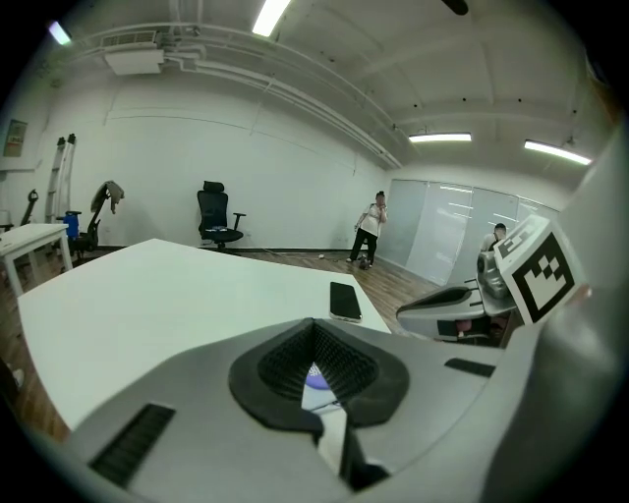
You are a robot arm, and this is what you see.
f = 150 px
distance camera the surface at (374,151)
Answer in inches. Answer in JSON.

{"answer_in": 118.7}

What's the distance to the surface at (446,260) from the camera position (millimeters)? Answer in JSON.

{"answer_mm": 2702}

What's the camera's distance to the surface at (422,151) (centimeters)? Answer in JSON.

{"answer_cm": 303.2}

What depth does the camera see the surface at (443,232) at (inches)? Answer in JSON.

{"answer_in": 109.4}

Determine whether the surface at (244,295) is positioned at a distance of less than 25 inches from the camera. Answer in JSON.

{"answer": true}

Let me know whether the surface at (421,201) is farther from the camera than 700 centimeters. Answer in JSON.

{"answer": false}

